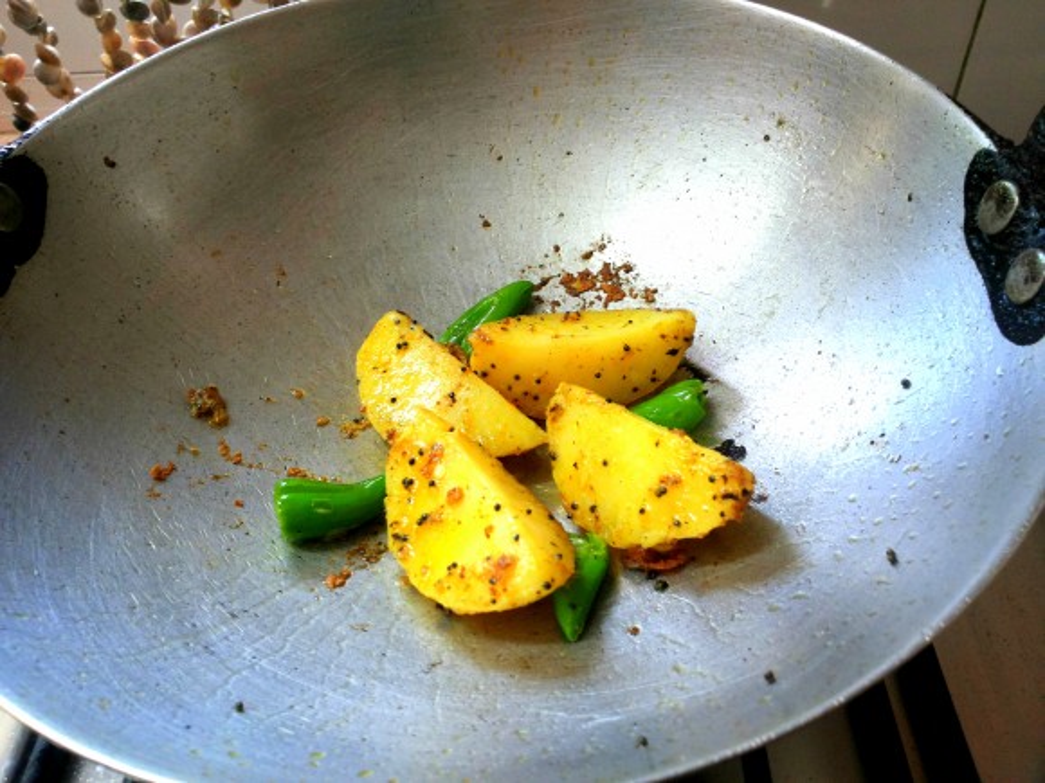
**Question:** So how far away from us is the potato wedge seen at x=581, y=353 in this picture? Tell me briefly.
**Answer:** Looks like 38.0cm.

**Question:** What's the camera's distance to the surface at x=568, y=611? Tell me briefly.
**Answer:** The surface at x=568, y=611 sits about 34.0cm away.

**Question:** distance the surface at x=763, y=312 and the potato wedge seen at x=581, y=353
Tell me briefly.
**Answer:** The distance is about 5.7cm.

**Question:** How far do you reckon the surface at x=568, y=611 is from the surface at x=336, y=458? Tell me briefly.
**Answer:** Straight line: 8.6cm.

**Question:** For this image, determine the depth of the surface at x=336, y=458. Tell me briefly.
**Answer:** Looks like 39.4cm.

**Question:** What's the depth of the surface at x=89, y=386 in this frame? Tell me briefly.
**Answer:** That's 38.3cm.

